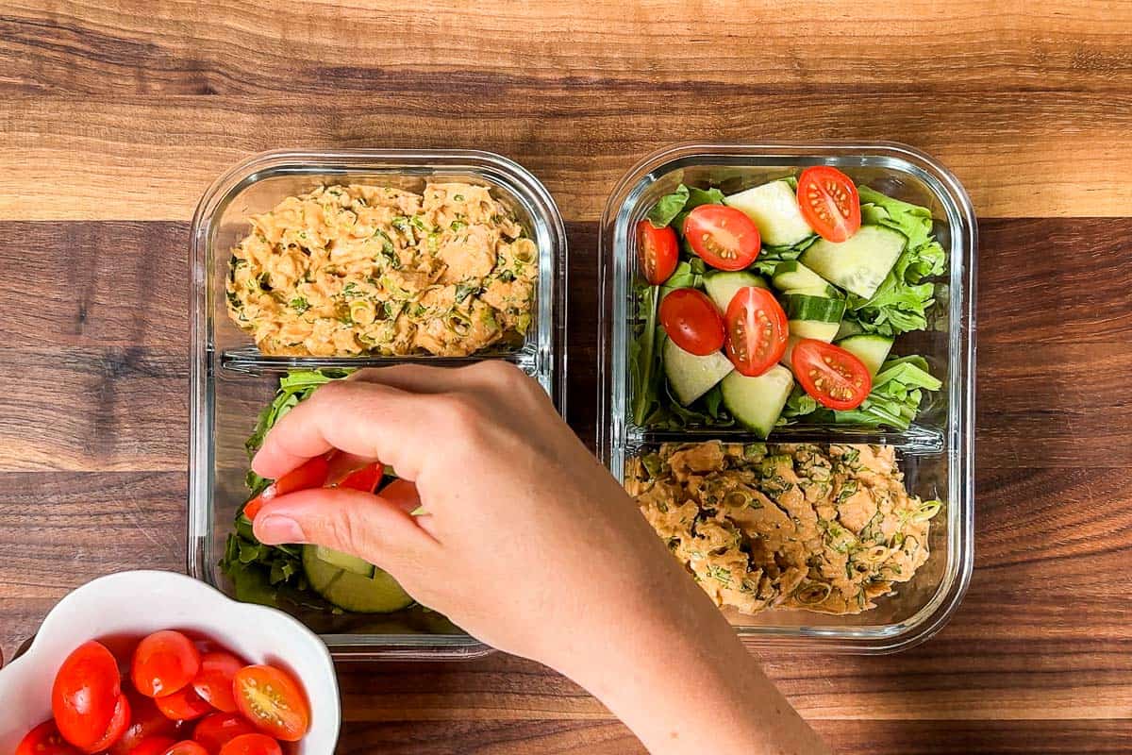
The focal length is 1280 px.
The distance between the lens and the tuna salad at (786, 521) is 51.4 centimetres.
The camera's distance to the halved cherry tomato at (755, 330) comes out to 50.9 centimetres.
From the lens, the cucumber slice with green peel at (353, 586) is about 51.5 centimetres away.
Looking through the camera, the glass meal prep container at (915, 446) is about 52.5 centimetres away.
The distance separating the glass meal prep container at (915, 446) and the halved cherry tomato at (755, 330) is roughly 8.4 centimetres.
